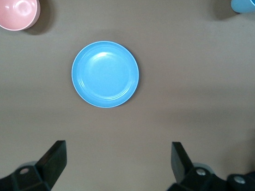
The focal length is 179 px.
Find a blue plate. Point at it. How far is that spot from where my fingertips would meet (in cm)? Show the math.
Where the fingertips would meet: pixel (120, 146), depth ~ 16.4 cm
Blue plate: pixel (106, 74), depth ~ 54.2 cm
Ahead = object depth - fingertip depth = 54.2 - 16.4 = 37.8 cm
Right of the fingertips ~ -6.9 cm
Down from the fingertips ~ -8.1 cm
Total distance = sqrt(ahead**2 + right**2 + down**2) = sqrt(37.8**2 + (-6.9)**2 + (-8.1)**2) = 39.3 cm
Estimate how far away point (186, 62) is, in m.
0.536
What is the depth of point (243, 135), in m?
0.562
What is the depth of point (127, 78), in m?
0.540
